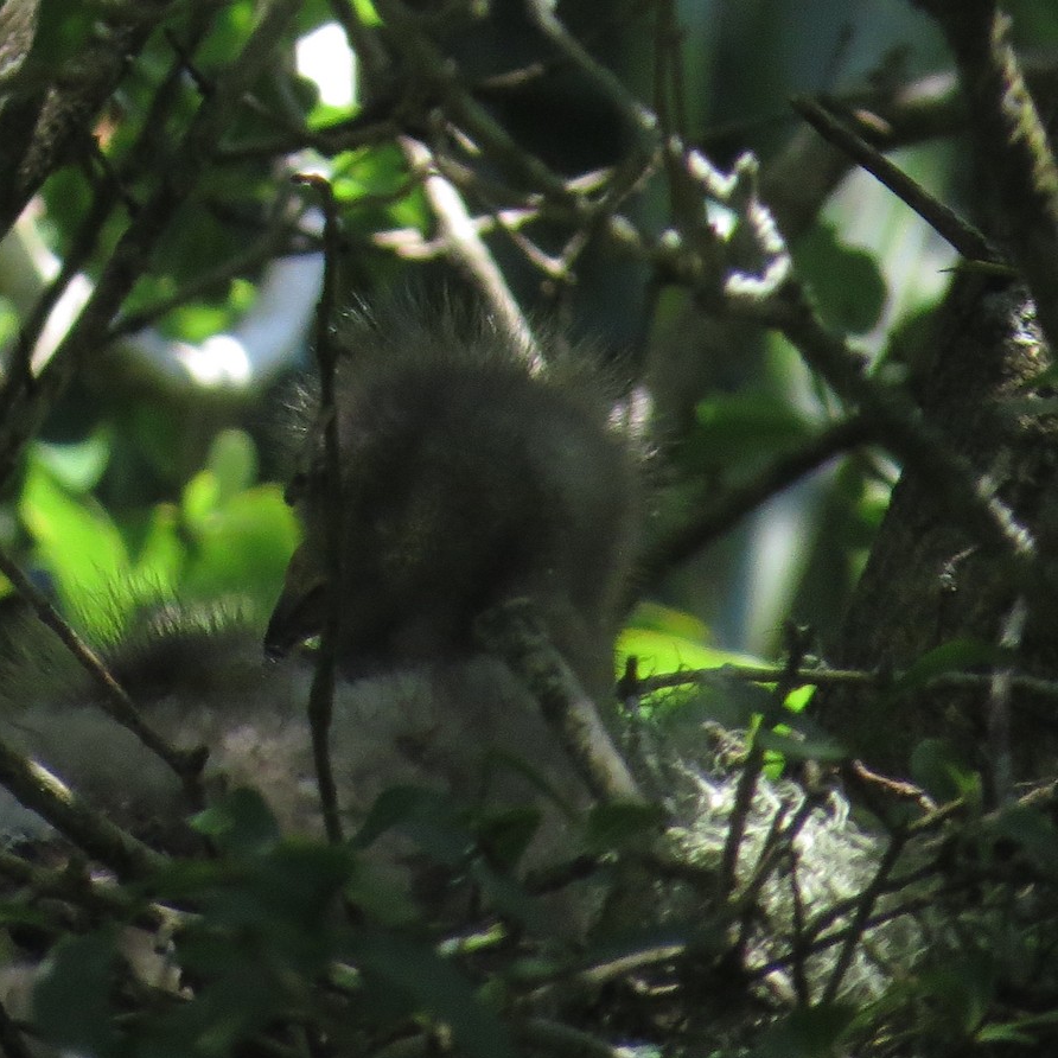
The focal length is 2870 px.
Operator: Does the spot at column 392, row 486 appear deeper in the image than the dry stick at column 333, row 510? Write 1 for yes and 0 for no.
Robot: 1
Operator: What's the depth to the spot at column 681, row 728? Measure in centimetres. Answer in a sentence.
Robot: The distance from the camera to the spot at column 681, row 728 is 82.8 centimetres.
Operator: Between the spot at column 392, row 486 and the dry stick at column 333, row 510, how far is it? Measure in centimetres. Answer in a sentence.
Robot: The spot at column 392, row 486 lies at a distance from the dry stick at column 333, row 510 of about 17.6 centimetres.
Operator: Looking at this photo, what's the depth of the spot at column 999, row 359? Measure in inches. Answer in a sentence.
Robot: In this image, the depth of the spot at column 999, row 359 is roughly 35.6 inches.
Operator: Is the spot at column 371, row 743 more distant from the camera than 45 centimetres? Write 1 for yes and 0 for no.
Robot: 1
